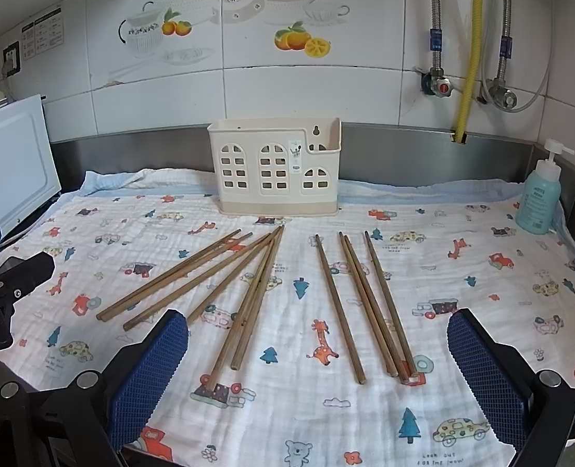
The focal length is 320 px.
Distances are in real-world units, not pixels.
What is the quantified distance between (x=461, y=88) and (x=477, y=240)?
0.299 m

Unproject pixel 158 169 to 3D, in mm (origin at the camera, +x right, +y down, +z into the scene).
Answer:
(-265, -127, 607)

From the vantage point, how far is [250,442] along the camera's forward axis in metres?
0.210

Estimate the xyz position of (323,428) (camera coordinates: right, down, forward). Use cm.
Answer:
(2.5, 15.4, 21.8)

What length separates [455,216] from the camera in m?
0.474

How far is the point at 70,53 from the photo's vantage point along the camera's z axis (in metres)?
0.524

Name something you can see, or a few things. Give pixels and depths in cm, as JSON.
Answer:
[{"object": "cream holder", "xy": [274, 166], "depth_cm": 45.8}]

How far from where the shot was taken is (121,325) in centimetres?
31.5

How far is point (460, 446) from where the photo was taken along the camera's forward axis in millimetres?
183

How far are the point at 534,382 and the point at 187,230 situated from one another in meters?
0.475

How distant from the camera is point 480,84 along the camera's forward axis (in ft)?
1.561

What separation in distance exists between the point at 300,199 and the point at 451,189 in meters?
0.306

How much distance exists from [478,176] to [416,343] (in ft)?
1.431

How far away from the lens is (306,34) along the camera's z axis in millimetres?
486

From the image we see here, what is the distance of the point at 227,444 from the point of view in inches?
8.16

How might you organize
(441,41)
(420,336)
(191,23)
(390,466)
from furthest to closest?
(191,23) → (441,41) → (420,336) → (390,466)

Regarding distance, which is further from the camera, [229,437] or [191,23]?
[191,23]

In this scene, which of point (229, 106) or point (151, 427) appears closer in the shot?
point (151, 427)
